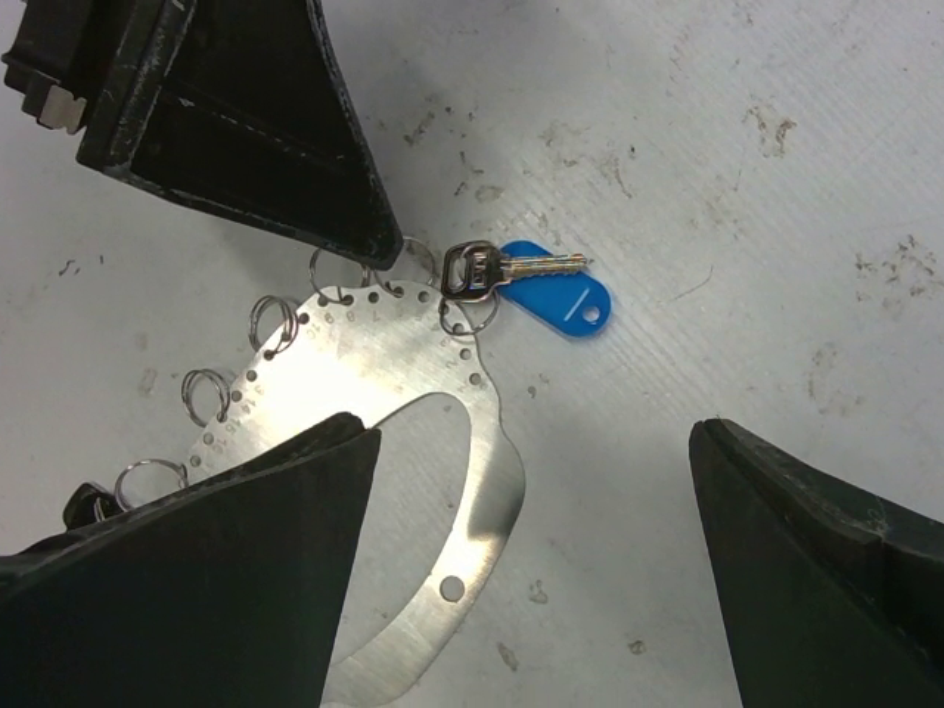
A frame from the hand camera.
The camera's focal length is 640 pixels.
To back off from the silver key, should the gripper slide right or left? right
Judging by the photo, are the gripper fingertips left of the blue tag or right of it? left
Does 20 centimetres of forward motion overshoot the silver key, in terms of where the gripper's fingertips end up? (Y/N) Y
